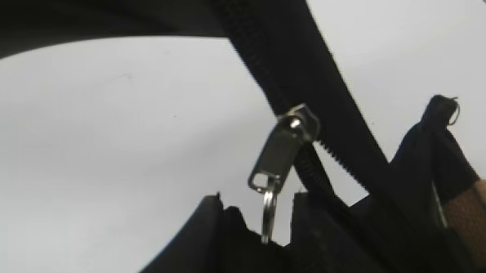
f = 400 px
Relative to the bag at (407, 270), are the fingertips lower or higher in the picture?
higher

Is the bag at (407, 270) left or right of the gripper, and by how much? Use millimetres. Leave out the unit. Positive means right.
+46

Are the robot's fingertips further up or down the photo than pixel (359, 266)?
up

